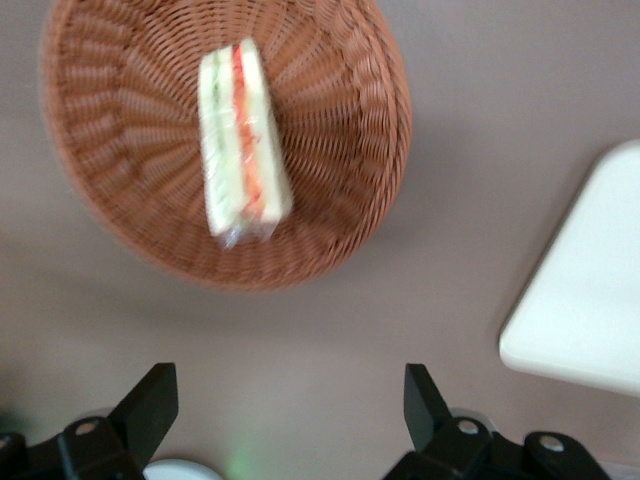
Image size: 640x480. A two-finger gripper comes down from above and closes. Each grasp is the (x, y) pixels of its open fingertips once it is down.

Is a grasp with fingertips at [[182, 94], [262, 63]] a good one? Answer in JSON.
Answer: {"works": false, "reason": "slips"}

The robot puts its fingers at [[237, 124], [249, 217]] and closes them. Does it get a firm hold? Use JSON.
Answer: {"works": false, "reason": "finger_hits_object"}

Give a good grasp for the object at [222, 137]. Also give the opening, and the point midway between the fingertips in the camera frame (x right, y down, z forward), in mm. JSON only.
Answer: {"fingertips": [[200, 165], [284, 153]], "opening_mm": 63, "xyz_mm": [-58, -62, 280]}

